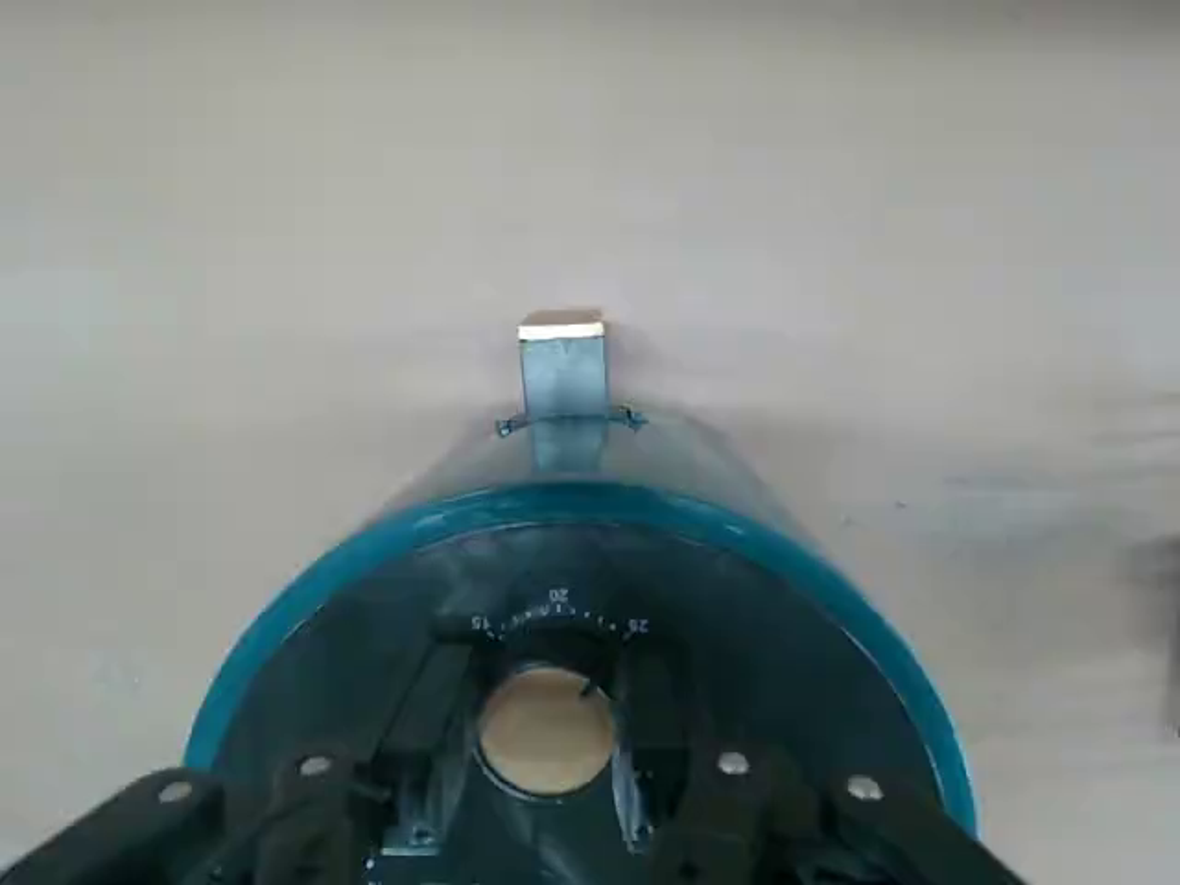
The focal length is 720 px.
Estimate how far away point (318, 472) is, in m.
0.438
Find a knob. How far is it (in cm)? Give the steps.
Location: (548, 727)
Endpoints: (497, 686), (597, 774)
Size in the image = √((597 − 497)² + (774 − 686)²) = 133 px
True size ≈ 3.0 cm
Depth = focal length × true size / size in the image = 720 × 3.0 / 133 = 16.2 cm
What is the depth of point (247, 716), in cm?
17.9
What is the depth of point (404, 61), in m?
0.408
